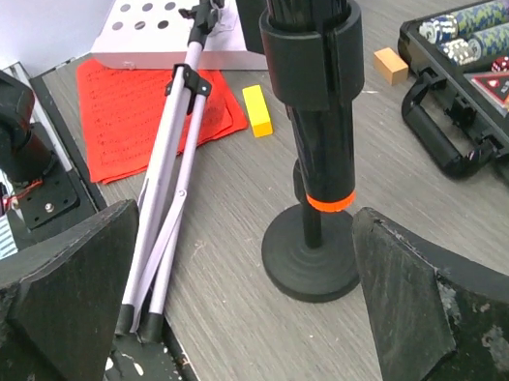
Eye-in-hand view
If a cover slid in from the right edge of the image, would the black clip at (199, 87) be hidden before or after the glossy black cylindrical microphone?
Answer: After
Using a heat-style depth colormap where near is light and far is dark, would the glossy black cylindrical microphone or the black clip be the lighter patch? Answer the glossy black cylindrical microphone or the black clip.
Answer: The glossy black cylindrical microphone
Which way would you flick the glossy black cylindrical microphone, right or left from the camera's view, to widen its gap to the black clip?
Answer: Right
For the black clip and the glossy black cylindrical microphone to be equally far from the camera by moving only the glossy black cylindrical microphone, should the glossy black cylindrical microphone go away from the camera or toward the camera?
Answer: Away from the camera
